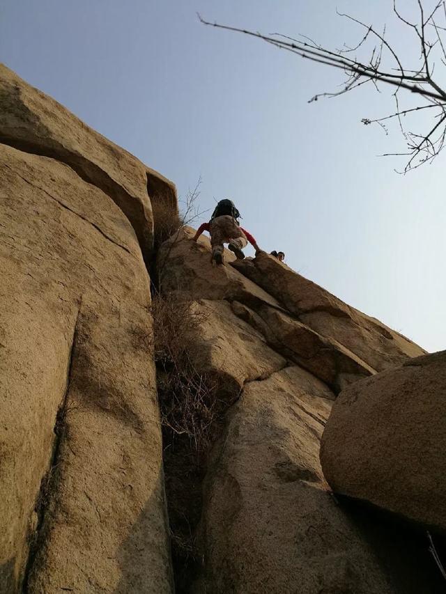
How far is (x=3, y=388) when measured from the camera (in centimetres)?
228

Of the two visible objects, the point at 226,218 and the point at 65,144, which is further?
the point at 226,218

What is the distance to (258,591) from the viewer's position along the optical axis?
251 cm

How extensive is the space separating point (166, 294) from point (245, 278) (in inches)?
65.5

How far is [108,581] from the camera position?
2.36 metres

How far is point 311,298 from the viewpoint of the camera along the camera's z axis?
673 centimetres

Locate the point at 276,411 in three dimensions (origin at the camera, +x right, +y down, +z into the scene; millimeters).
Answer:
(505, 1088, 4113)

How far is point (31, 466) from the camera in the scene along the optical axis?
2375 mm

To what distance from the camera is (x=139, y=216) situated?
666 centimetres

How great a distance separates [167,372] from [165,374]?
0.03 m

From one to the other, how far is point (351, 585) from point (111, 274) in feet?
11.1

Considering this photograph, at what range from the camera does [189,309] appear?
497 cm

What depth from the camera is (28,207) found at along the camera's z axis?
4.19 meters

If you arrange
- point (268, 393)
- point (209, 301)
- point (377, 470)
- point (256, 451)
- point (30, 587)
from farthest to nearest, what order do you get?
1. point (209, 301)
2. point (268, 393)
3. point (256, 451)
4. point (377, 470)
5. point (30, 587)

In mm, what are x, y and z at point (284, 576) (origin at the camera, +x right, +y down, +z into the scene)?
(358, 1624, 2520)

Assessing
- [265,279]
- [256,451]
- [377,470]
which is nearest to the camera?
[377,470]

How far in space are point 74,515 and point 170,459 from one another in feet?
4.03

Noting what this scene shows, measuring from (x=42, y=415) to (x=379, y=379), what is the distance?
7.19 ft

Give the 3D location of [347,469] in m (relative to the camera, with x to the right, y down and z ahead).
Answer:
(0.81, 1.12, 2.81)

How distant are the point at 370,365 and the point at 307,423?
95.3 inches

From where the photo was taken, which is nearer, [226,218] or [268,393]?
[268,393]

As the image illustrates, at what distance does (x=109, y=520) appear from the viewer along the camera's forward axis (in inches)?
104
